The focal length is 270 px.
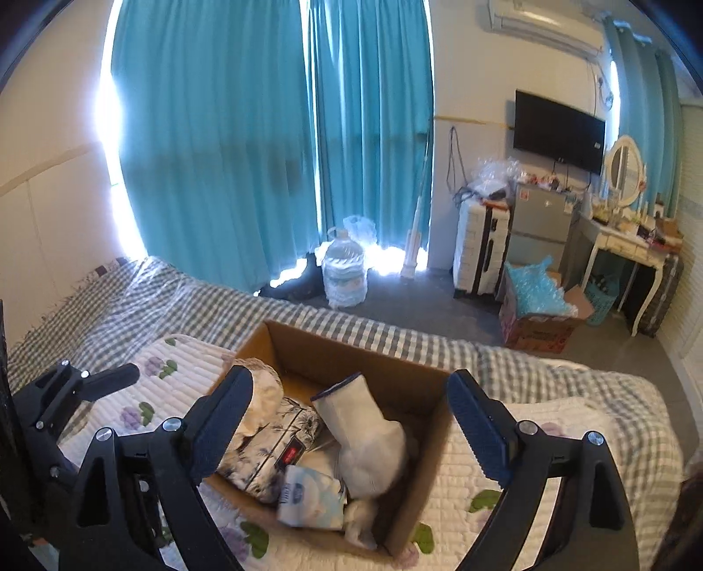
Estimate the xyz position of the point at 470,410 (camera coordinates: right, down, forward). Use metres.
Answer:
(0.044, 0.043, 0.087)

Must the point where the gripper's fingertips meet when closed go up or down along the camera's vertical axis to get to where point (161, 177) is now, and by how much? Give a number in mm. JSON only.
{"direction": "up", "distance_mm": 534}

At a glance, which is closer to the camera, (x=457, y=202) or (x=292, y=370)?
(x=292, y=370)

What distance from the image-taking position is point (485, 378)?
0.353 meters

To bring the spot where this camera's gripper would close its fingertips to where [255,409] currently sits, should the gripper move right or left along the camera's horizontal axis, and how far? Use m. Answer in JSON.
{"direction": "left", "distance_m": 0.089}

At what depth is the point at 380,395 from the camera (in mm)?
306

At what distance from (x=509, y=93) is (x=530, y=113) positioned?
20.5 cm

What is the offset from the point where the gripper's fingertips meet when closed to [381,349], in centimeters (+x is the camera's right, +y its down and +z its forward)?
(4.5, 4.8, 27.9)

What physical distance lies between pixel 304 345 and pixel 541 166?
1.936 m

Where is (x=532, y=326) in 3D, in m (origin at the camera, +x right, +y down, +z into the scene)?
(0.908, 0.158, 1.133)

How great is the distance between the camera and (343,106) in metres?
1.679

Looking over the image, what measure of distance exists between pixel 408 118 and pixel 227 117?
1.241 m

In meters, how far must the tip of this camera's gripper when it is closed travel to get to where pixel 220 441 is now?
0.072

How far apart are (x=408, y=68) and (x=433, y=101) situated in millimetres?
322

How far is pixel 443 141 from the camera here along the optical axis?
5.177 ft

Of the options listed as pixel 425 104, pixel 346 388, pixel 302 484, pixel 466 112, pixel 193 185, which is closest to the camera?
pixel 302 484

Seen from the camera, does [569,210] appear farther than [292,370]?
Yes

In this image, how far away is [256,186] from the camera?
56.86 inches

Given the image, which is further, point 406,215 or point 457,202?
point 406,215

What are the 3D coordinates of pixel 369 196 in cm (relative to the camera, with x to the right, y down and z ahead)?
(14.4, -77.0, 203.4)

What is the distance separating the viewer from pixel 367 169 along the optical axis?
6.290 feet

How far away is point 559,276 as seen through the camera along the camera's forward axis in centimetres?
129.8

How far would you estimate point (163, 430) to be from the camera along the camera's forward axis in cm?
6.1

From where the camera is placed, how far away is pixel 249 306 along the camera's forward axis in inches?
19.94

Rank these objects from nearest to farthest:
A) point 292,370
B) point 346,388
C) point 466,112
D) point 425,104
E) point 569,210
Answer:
point 346,388 < point 292,370 < point 569,210 < point 466,112 < point 425,104

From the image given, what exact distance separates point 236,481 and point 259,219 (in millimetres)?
1569

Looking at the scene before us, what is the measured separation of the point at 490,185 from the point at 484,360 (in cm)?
135.9
